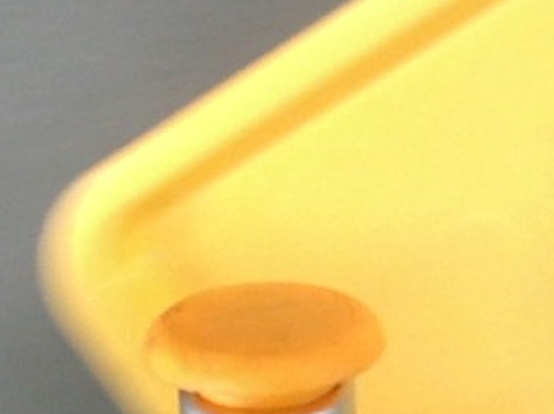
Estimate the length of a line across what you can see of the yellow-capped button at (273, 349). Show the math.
Real size ≈ 3.8 cm
Edges: (145, 349), (382, 349)
Size in pixels = 382 − 145 = 237 px
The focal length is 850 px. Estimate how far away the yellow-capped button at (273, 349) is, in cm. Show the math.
Distance from the camera = focal length × real size ÷ size in pixels = 850 × 3.8 ÷ 237 = 13.6 cm
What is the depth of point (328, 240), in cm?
28.2
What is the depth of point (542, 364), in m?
0.293
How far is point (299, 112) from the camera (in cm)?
25.9
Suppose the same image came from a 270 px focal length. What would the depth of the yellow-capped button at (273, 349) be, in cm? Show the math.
Distance from the camera = focal length × real size ÷ size in pixels = 270 × 3.8 ÷ 237 = 4.3 cm
